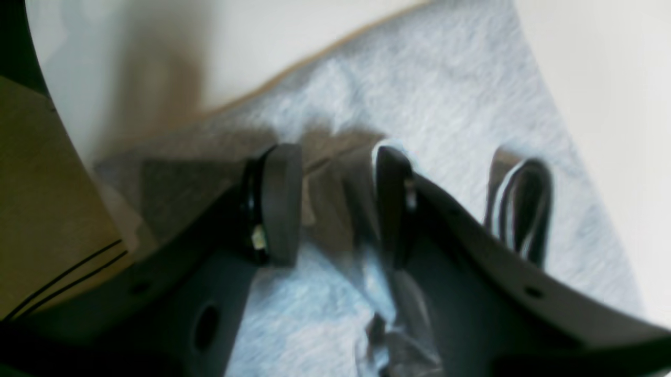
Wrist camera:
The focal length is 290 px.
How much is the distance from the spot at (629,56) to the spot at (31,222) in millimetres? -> 1225 mm.
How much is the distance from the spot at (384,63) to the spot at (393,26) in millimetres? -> 23 mm.
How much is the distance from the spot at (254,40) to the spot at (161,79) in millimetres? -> 58 mm.
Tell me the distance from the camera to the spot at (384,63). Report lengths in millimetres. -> 162 mm.
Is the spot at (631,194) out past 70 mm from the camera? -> Yes.
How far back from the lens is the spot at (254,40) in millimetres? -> 166 mm.
